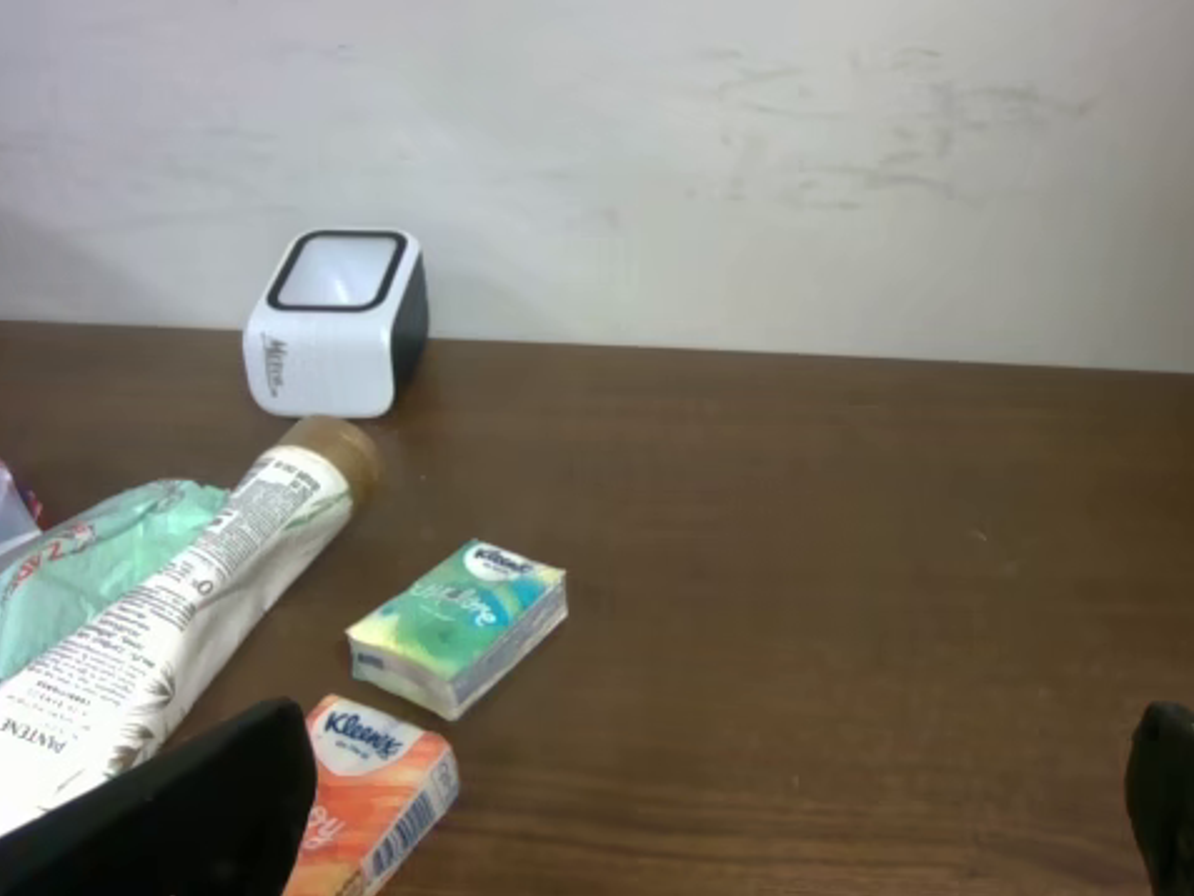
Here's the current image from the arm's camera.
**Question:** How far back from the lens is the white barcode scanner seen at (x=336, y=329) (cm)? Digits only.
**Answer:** 48.8

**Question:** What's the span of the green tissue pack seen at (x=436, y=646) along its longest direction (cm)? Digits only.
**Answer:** 7.3

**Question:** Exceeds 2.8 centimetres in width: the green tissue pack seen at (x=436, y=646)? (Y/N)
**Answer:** Y

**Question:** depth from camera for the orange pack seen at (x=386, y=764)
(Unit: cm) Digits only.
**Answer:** 26.3

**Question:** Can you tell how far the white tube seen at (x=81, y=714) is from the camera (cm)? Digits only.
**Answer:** 26.5

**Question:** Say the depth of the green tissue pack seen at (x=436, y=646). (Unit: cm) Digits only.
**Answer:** 30.4

